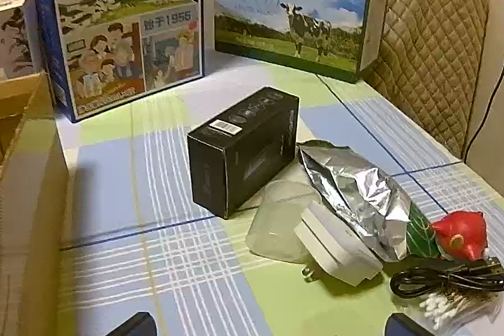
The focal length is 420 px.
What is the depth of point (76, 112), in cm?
51.8
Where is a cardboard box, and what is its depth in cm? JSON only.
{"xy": [241, 148], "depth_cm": 36.9}
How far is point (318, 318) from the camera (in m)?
0.318
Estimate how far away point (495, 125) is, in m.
0.955
